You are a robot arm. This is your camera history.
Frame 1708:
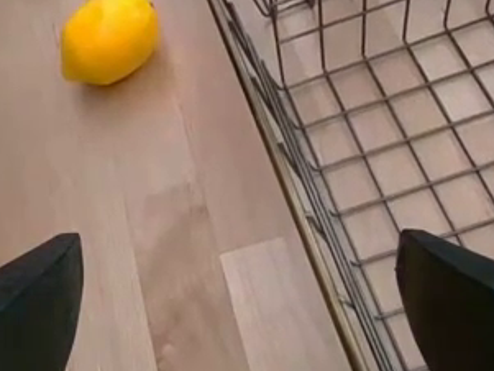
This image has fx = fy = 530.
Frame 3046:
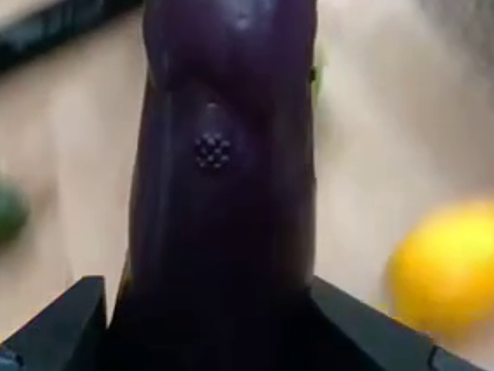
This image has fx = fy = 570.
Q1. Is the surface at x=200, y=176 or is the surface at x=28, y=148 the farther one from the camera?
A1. It's the surface at x=28, y=148.

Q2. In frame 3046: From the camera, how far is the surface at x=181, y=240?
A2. It's roughly 7.9 centimeters from the lens.

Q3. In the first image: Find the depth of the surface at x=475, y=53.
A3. It's about 33.3 centimeters away.

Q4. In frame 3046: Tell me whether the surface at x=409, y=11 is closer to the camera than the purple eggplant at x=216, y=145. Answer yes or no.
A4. No

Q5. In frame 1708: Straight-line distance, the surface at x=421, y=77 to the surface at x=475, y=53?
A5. approx 3.5 centimeters

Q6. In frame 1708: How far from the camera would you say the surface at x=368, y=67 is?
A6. The depth is 33.7 centimeters.

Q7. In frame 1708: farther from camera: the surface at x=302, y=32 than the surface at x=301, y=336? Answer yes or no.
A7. Yes

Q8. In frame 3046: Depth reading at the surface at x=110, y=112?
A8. Estimated at 46.8 centimeters.

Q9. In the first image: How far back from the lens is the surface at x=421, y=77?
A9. I'd say 33.1 centimeters.

